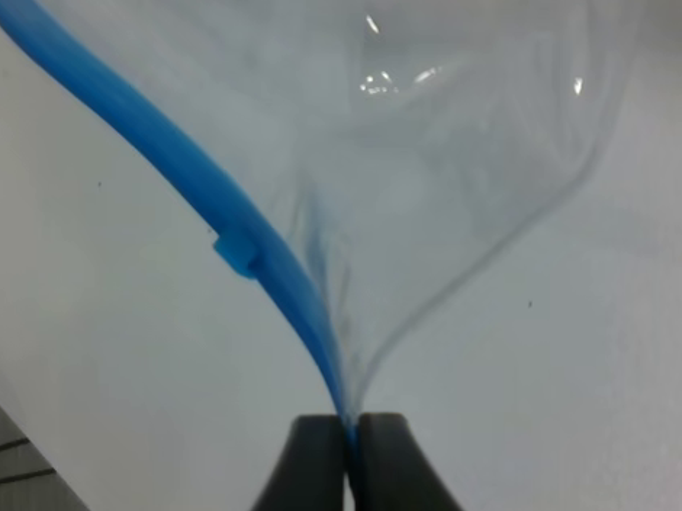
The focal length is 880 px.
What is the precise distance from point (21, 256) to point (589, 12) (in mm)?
248

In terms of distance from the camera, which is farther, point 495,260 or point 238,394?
point 238,394

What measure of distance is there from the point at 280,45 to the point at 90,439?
0.632 feet

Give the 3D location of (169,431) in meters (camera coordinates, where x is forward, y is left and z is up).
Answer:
(0.291, 0.057, -0.058)

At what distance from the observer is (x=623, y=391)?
0.557 ft

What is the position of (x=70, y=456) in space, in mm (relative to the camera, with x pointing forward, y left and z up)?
(352, 108, -80)

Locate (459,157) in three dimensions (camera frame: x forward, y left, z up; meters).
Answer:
(0.180, -0.024, 0.020)

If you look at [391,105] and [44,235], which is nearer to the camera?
[391,105]

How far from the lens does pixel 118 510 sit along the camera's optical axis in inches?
13.19

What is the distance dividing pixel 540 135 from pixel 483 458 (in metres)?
0.075

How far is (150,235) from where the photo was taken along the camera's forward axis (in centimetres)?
26.6

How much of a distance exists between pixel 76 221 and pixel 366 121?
13.9 centimetres

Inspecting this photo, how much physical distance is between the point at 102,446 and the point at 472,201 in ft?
0.673

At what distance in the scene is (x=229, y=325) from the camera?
9.87 inches

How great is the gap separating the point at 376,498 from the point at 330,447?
12 mm

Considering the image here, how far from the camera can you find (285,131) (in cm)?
21.2

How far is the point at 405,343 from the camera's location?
20.5cm

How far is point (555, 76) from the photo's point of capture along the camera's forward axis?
0.161m

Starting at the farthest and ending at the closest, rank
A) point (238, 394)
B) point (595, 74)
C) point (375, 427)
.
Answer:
point (238, 394) → point (595, 74) → point (375, 427)

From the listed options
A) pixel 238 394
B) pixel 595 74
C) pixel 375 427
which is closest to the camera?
pixel 375 427

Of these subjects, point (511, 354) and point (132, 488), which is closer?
point (511, 354)

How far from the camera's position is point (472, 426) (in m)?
0.198

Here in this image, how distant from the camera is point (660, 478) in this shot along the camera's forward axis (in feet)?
0.555
